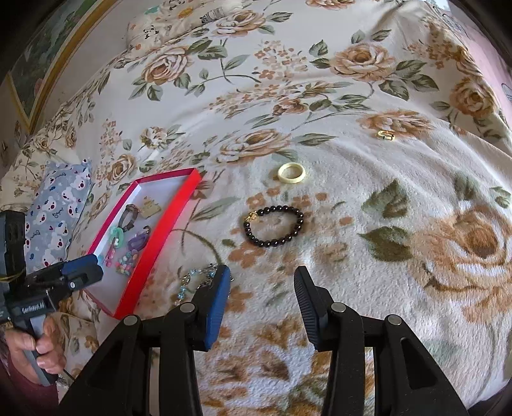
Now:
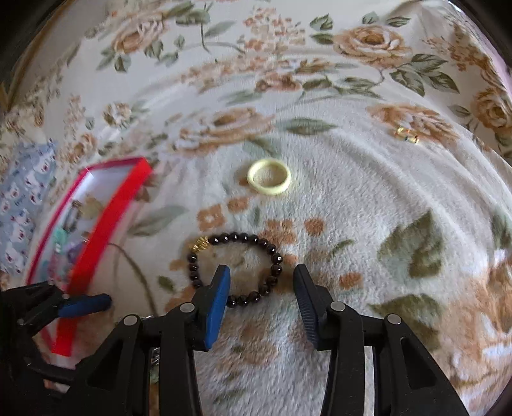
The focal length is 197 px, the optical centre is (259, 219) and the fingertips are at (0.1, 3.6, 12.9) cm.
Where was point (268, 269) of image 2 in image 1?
[295, 222]
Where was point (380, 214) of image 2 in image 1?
[361, 186]
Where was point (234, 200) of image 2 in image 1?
[271, 189]
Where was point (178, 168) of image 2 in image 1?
[226, 175]
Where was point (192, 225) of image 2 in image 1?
[243, 206]
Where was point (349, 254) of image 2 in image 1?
[343, 208]
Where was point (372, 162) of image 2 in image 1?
[356, 157]
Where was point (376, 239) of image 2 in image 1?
[360, 200]
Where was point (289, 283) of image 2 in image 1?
[308, 227]
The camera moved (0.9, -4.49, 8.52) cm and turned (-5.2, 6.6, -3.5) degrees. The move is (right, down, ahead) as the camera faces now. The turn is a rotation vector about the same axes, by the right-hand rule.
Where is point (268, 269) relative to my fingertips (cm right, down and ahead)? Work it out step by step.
Same point in image 1: (295, 222)
Lens distortion: small
Without the rotation = (295, 222) rotated by (5.2, -6.6, 3.5) degrees = (272, 206)
Parallax in y = 206 − 269 = -63 px
Pixels from centre = 206 − 219 = -13 px
Depth = (focal length × move down − pixels from centre × move ahead) ÷ parallax = (197 × (-4.49) − (-13) × 8.52) ÷ (-63) = (-884.53 − (-110.76)) ÷ (-63) = -773.77 ÷ (-63) = 12.3 cm
Right of the camera = (x − centre x) × depth ÷ focal length = (268 − 259) × 12.3 ÷ 197 = 0.6 cm
Down from the camera = (y − centre y) × depth ÷ focal length = (269 − 219) × 12.3 ÷ 197 = 3.1 cm
From the fingertips = (right, down, depth) − fingertips = (0.6, 3.1, 12.3) − (0.1, 3.6, 12.9) = (0.5, -0.5, -0.6) cm
Is that point where the fingertips would close? yes
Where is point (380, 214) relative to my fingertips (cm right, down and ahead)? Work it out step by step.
Same point in image 1: (361, 186)
Lens distortion: noticeable, but triangulation still works here
Without the rotation = (361, 186) rotated by (5.2, -6.6, 3.5) degrees = (337, 175)
Parallax in x = 337 − 380 = -43 px
Pixels from centre = 337 − 259 = 78 px
Depth = (focal length × move right − pixels from centre × move ahead) ÷ parallax = (197 × 0.9 − 78 × 8.52) ÷ (-43) = (177.3 − 664.56) ÷ (-43) = -487.26 ÷ (-43) = 11.3 cm
Right of the camera ≈ 8.0 cm
Down from the camera ≈ -0.3 cm
From the fingertips = (right, down, depth) − fingertips = (8.0, -0.3, 11.3) − (0.1, 3.6, 12.9) = (7.9, -3.9, -1.6) cm
Is that point where the fingertips would close? no
